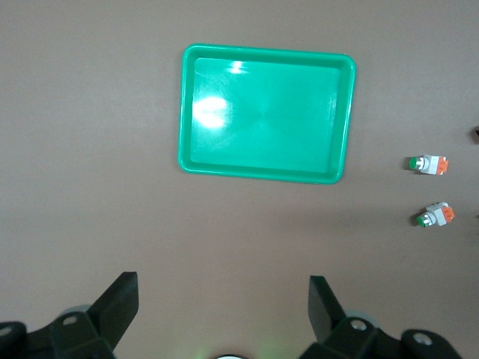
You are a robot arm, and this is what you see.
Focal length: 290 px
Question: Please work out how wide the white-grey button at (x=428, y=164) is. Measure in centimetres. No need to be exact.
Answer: 4 cm, roughly.

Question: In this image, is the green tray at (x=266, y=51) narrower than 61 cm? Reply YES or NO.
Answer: YES

